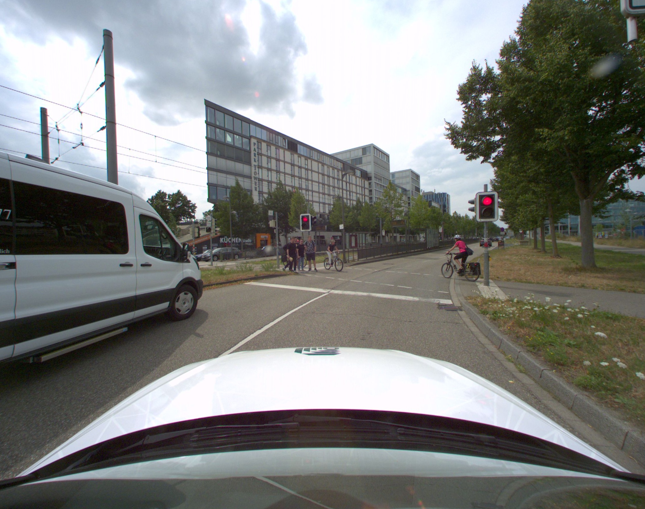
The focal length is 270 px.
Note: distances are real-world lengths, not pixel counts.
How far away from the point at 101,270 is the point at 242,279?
6.89 meters

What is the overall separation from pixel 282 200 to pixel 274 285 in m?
38.6

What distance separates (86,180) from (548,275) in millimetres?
14417

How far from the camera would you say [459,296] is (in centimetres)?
781

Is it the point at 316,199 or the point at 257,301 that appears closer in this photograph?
the point at 257,301

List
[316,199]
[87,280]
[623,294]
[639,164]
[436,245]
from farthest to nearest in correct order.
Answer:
[316,199], [436,245], [639,164], [623,294], [87,280]

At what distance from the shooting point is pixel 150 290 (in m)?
4.31

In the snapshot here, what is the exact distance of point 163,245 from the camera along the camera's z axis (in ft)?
16.1

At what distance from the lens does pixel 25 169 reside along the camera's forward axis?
268cm

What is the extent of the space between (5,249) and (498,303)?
26.4 feet

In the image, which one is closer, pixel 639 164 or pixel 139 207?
pixel 139 207

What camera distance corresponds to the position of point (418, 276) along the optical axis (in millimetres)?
12285

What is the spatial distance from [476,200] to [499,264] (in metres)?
8.38

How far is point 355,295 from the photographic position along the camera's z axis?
7.83m

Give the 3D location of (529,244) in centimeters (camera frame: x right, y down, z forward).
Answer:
(3459, -170, 4700)

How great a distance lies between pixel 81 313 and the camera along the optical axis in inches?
127

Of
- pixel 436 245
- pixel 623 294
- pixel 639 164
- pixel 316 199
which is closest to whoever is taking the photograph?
pixel 623 294

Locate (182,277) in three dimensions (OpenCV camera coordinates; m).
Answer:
(-2.73, 0.43, 5.23)

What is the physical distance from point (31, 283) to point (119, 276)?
3.51 ft

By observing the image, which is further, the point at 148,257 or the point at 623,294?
the point at 623,294

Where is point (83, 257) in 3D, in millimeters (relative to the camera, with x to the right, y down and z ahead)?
(-2964, 38, 3264)

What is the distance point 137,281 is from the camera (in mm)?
4137

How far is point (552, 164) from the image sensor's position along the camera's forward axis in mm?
13042
